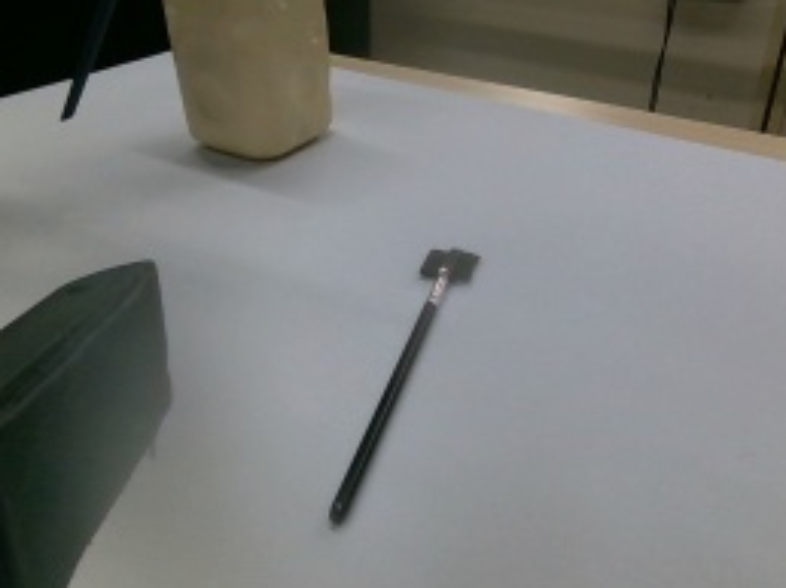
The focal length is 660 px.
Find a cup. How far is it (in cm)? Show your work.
Position in the image: (245, 56)
Opposite edges: (177, 70), (326, 57)
Size in pixels = sqrt((326 - 177)^2 + (70 - 57)^2) = 150 px
True size ≈ 9.6 cm
Distance from the camera = focal length * true size / size in pixels = 660 * 9.6 / 150 = 42.2 cm
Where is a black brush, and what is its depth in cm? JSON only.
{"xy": [397, 379], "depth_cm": 25.5}
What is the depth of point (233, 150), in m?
0.444
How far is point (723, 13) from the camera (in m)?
1.388
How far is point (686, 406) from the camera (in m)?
0.244
